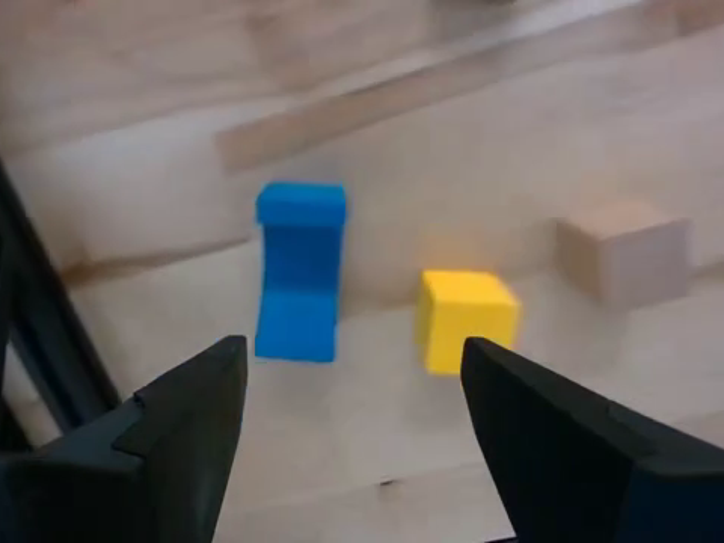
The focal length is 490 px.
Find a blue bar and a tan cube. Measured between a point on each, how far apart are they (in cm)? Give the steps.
Blue bar: at (296, 272), depth ≈ 17.9 cm
Tan cube: at (623, 258), depth ≈ 17.0 cm
Difference across the image ≈ 11.5 cm
Depth difference = 17.9 − 17.0 = 0.9 cm
Straight-line distance = √(difference across the image² + depth difference²) = √(11.5² + 0.9²) = 11.5 cm
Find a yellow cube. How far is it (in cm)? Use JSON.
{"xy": [466, 315], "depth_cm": 16.9}
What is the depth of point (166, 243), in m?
0.198
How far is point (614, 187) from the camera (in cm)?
18.4
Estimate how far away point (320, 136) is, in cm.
18.1
